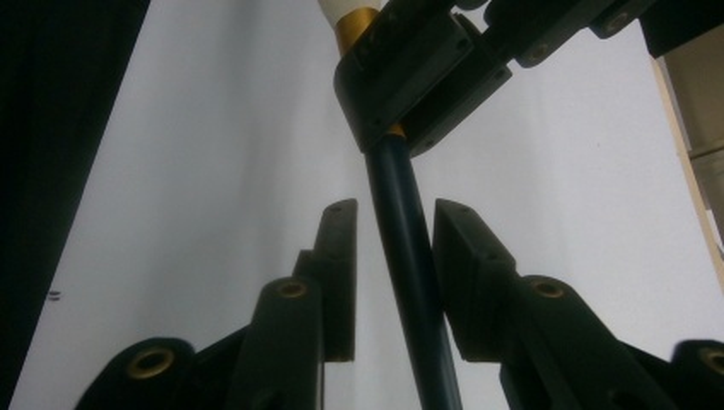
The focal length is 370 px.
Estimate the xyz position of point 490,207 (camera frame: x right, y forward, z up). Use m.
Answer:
(0.081, 0.231, -0.002)

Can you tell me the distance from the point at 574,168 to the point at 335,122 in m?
0.214

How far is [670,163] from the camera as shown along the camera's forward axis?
0.401m

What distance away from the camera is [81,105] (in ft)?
0.441

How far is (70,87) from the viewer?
135mm

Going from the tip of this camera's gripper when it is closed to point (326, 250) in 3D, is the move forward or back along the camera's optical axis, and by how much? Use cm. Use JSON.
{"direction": "back", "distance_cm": 3.2}

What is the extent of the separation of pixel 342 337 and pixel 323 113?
0.442 feet

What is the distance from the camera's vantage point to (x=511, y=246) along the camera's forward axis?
0.756 feet

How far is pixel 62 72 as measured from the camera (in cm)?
13.6

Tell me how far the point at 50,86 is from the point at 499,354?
0.169 metres

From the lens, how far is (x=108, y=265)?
124 mm

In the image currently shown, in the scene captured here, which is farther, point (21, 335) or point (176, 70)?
point (176, 70)

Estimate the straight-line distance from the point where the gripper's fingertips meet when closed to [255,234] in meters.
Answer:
0.066

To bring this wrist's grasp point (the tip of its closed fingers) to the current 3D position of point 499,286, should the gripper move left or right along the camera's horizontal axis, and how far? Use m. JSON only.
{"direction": "right", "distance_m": 0.019}

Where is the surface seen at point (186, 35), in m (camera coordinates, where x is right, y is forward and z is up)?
(-0.076, 0.161, 0.074)

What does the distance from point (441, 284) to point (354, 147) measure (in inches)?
4.40

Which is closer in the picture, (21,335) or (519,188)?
(21,335)

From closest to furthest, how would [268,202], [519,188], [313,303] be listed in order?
[313,303], [268,202], [519,188]

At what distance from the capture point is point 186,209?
141 millimetres

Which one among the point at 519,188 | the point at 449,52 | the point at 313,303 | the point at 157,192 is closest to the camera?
the point at 313,303

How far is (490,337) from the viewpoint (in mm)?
78

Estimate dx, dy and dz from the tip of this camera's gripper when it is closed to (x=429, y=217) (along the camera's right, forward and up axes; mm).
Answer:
(28, 91, -1)

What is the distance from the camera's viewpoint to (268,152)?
165 mm

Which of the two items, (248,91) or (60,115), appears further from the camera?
(248,91)

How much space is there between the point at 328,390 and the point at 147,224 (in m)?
0.094

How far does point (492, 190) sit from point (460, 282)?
0.169 meters

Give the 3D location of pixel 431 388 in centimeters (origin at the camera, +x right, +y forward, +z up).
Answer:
(1.6, 8.6, -4.3)
